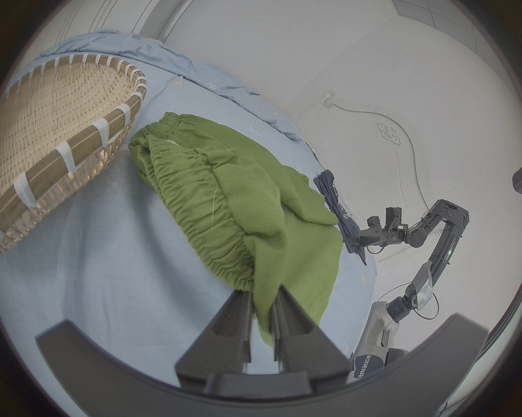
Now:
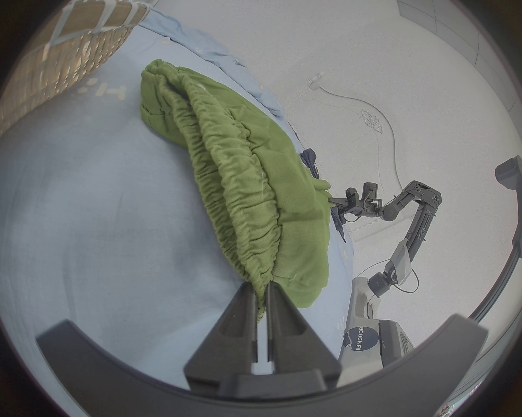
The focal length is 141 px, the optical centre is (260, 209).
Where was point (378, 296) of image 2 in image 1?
[396, 321]
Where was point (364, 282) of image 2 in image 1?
[383, 307]
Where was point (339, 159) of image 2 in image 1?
[359, 177]
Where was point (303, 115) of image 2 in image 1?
[320, 135]
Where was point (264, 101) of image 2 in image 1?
[279, 127]
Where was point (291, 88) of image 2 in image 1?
[307, 108]
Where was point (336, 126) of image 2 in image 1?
[354, 143]
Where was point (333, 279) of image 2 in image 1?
[342, 308]
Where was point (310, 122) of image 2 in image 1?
[327, 141]
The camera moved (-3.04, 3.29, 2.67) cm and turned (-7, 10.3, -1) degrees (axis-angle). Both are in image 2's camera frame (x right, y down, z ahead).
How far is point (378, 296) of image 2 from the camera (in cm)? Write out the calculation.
Same point in image 1: (396, 321)
Lens distortion: too large to triangulate
Depth by eye ≈ 36.6 cm
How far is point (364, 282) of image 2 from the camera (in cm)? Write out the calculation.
Same point in image 1: (383, 307)
Lens distortion: too large to triangulate
Depth by eye ≈ 43.4 cm
